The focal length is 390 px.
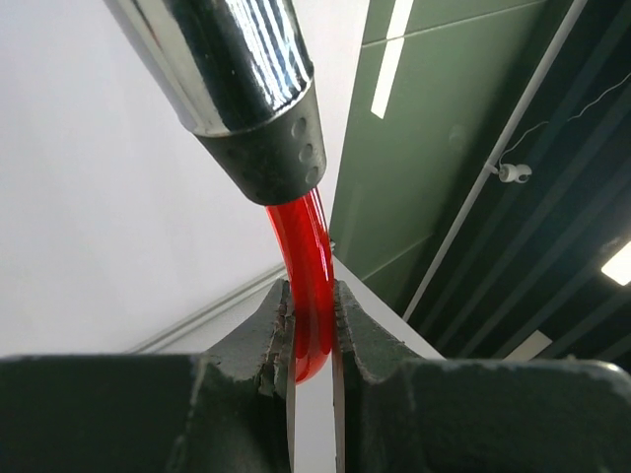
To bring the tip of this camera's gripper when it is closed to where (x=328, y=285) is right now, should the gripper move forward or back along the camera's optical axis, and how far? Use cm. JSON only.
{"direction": "back", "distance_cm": 3.6}

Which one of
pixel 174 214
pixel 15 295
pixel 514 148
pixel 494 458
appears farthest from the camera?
pixel 514 148

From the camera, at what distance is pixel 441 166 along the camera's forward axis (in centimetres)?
151.5

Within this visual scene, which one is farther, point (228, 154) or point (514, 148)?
point (514, 148)

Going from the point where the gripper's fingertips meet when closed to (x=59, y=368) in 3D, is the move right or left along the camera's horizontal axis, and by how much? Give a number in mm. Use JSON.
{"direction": "left", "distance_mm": 23}

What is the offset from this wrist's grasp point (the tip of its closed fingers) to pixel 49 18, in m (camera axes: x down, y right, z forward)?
(-0.234, -0.259, 0.222)

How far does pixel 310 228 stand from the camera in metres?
0.10

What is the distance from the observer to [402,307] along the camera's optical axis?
2634 mm

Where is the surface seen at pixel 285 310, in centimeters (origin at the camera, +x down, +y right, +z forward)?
(2.0, -0.9, 11.1)

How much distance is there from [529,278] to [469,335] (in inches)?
27.22

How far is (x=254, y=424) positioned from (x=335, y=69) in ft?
2.25

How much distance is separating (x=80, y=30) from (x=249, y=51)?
44.2cm

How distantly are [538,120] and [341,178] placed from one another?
0.87 metres

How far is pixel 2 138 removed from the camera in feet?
1.33

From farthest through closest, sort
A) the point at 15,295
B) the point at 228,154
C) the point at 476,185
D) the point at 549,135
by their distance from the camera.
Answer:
the point at 476,185 → the point at 549,135 → the point at 15,295 → the point at 228,154

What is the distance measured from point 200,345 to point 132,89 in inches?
22.10

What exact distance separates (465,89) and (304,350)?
132.6 centimetres

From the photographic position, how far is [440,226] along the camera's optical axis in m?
2.00

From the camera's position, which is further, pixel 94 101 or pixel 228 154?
pixel 94 101

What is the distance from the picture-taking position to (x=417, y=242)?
75.80 inches

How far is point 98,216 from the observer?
0.55 metres

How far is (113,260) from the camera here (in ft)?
2.04

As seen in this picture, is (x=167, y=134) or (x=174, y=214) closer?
(x=167, y=134)

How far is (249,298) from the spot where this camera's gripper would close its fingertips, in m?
0.82

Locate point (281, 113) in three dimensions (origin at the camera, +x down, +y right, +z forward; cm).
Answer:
(-2.5, -0.7, 7.5)

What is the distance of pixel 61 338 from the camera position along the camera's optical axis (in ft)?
2.14

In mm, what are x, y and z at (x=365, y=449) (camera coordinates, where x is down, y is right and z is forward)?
(35, 8, 65)
